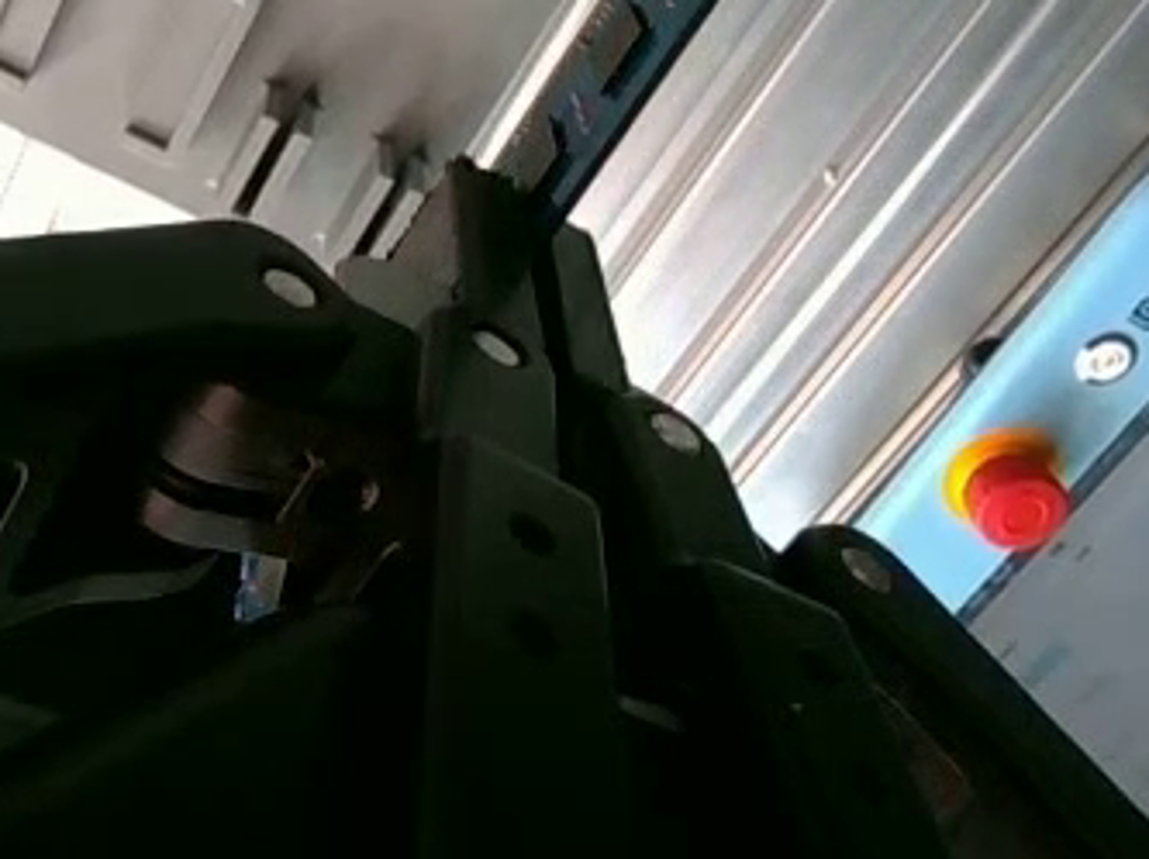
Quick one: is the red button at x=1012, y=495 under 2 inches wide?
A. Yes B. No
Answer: A
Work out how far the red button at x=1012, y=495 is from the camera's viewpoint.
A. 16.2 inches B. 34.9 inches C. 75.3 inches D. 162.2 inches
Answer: A
